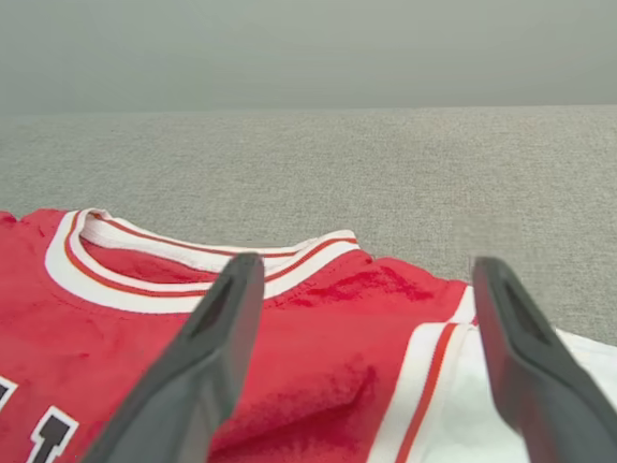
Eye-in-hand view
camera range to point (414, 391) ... 0.167 m
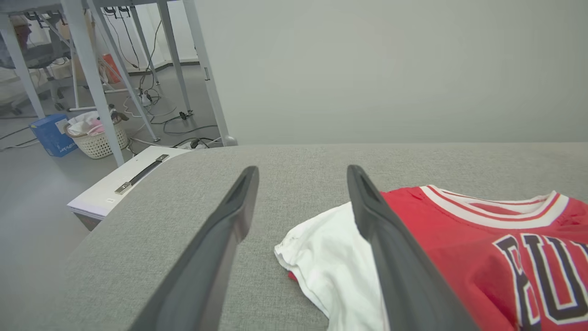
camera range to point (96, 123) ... 1.115 m
